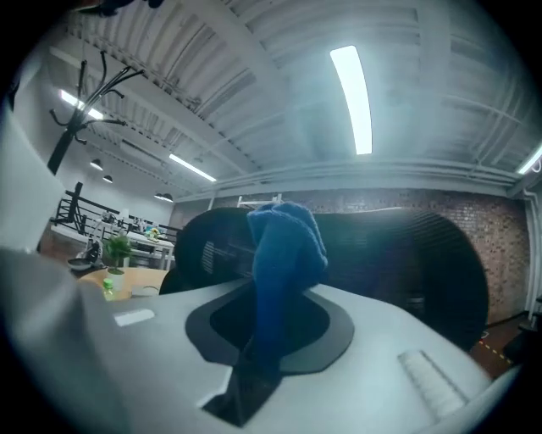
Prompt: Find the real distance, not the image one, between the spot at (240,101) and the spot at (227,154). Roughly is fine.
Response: 1.1 m

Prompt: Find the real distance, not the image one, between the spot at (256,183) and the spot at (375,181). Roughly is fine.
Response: 2.7 m

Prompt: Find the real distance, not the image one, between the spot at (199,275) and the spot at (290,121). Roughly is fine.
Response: 1.8 m

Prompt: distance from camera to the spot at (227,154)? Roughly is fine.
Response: 2.4 m

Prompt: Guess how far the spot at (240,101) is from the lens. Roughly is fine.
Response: 1.4 m

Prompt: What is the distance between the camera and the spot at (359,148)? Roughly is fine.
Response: 1.2 m

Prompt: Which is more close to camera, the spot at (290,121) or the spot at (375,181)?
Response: the spot at (290,121)

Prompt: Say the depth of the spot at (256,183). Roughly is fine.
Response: 3.3 m

